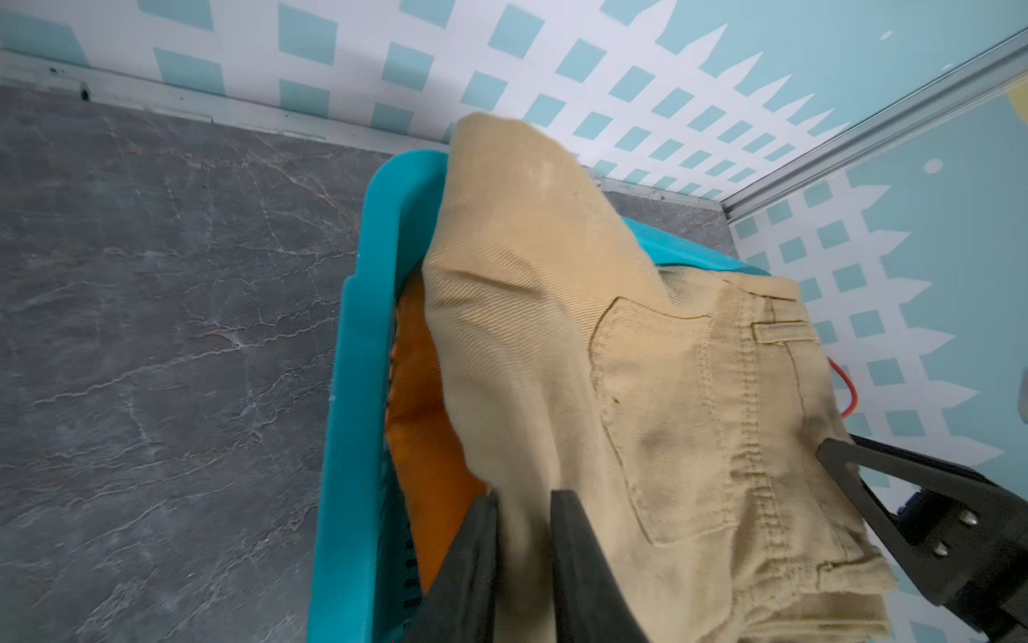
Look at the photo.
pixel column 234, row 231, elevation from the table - 0.0 cm
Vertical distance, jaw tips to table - 14.3 cm
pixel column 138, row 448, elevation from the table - 0.0 cm
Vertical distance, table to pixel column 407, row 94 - 1.6 cm
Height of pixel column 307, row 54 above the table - 2.5 cm
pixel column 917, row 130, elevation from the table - 19.6 cm
